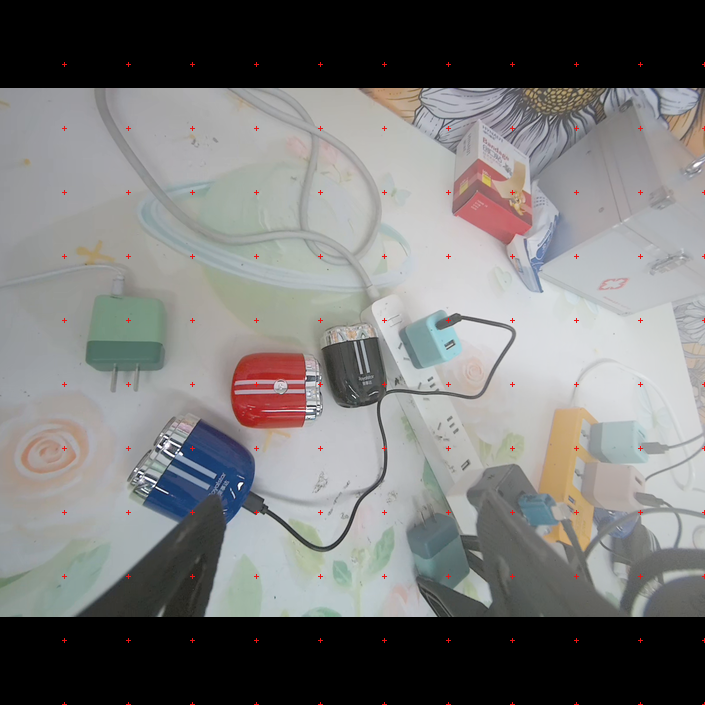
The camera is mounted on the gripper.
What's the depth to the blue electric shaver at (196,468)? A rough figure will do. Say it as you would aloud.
twenty centimetres
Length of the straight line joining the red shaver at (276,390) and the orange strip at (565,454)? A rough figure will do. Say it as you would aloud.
thirty-five centimetres
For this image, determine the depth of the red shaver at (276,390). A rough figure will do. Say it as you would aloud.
twenty-three centimetres
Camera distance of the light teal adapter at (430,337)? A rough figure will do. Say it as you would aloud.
twenty-six centimetres
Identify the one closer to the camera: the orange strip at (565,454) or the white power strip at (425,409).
the white power strip
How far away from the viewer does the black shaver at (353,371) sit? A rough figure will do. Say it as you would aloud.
twenty-six centimetres
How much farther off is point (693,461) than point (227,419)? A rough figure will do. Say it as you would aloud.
twenty-eight centimetres
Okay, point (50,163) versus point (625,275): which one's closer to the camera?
point (50,163)
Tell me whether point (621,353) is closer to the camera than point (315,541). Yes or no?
no
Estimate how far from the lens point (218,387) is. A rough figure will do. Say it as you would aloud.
twenty-four centimetres
